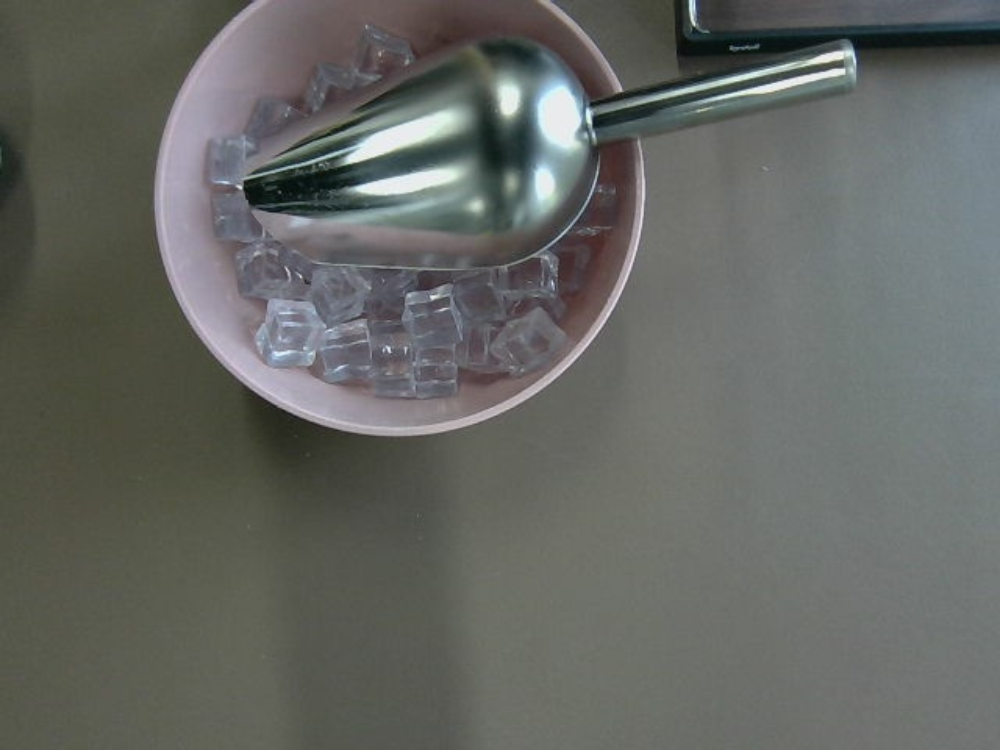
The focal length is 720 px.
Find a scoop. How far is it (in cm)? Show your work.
Position in the image: (466, 163)
Edge pixels: (506, 38), (588, 198)
Size in pixels = sqrt((588 - 506)**2 + (198 - 38)**2) = 180 px
Real size ~ 7.0 cm
Distance from the camera = focal length * real size / size in pixels = 720 * 7.0 / 180 = 28.0 cm
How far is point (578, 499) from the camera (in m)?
0.383
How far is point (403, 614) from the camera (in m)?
0.382
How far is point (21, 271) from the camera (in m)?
0.397
